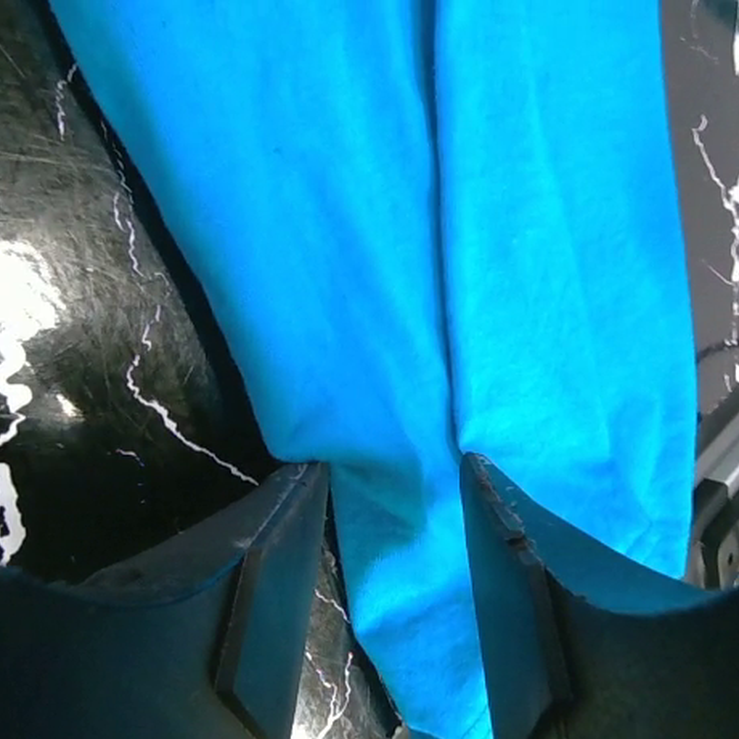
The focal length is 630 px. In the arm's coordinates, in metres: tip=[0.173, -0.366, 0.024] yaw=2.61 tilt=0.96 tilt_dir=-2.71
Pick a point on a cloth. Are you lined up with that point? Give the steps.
Cloth: at (415, 193)
Spot straight below the gripper: (377, 468)
Error right in the picture ≈ 0.010 m
Error up in the picture ≈ 0.066 m
Picture right, in the arm's axes = (cos(yaw), sin(yaw)) = (cos(2.61), sin(2.61)) = (-0.862, 0.507)
Picture up, in the arm's axes = (-sin(yaw), cos(yaw)) = (-0.507, -0.862)
Move = error right × picture right + error up × picture up = 0.010 × (-0.862, 0.507) + 0.066 × (-0.507, -0.862) = (-0.042, -0.052) m
New position = tip + move = (0.173, -0.366) + (-0.042, -0.052) = (0.131, -0.418) m
Length of the move = √((-0.042)² + (-0.052)²) = 0.067 m
Lined up (within 0.02 m)? 0.067 ≥ 0.02, so no
